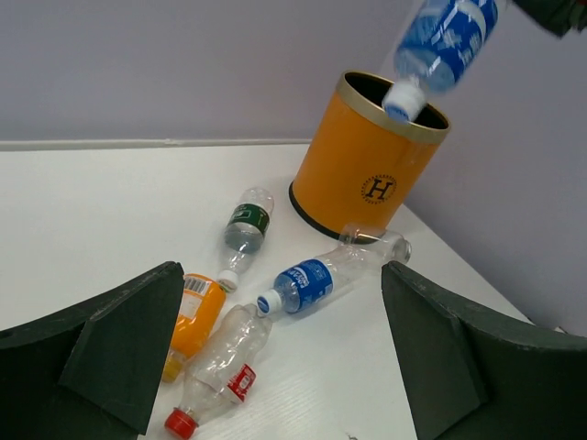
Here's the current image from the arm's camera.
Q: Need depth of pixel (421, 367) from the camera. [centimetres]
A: around 10.4 centimetres
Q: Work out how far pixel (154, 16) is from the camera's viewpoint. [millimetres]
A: around 604 millimetres
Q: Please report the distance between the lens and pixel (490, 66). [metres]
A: around 0.774 metres
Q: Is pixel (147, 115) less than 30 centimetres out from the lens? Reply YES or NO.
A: NO
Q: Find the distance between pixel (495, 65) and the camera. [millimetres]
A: around 764 millimetres
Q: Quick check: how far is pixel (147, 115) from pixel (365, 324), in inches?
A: around 22.7 inches
